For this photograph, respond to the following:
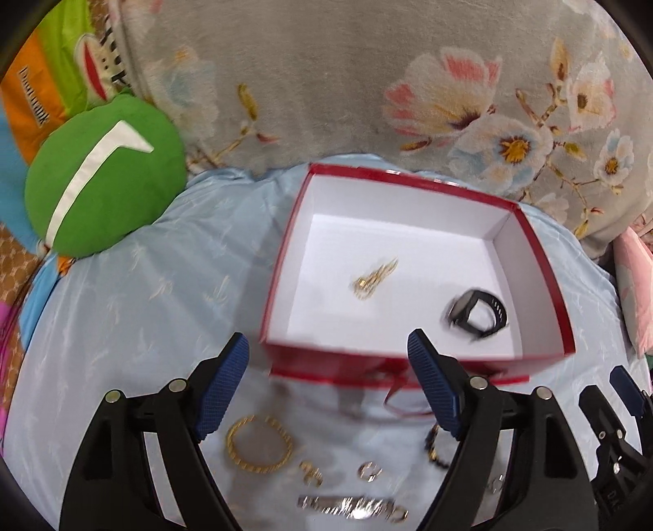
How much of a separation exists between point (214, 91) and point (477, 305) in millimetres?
517

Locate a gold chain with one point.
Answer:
(374, 278)

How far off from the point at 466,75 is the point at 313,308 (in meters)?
0.393

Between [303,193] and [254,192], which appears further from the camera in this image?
[254,192]

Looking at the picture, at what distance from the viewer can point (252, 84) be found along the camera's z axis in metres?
0.306

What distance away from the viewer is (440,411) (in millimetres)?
72

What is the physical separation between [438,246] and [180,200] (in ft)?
1.494

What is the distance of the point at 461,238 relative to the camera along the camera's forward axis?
36.9cm

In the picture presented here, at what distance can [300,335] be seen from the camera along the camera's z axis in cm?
26.2

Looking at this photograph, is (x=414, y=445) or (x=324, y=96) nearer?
(x=414, y=445)

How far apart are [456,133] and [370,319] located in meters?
0.336

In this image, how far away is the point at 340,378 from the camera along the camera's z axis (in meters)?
0.223

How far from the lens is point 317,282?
0.306 metres

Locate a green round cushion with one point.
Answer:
[102,180]

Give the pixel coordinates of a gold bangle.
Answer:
(259, 445)

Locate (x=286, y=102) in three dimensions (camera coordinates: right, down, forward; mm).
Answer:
(-64, -258, 335)

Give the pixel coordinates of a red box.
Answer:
[547,282]

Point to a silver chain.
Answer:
(351, 507)

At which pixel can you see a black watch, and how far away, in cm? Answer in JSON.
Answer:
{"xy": [480, 315], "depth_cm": 28.4}

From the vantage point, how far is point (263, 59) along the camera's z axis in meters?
0.269

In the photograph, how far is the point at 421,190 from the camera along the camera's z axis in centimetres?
32.1

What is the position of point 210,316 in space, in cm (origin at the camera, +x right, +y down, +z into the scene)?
(-13.6, 6.0, 26.8)

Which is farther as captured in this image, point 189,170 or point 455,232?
point 189,170
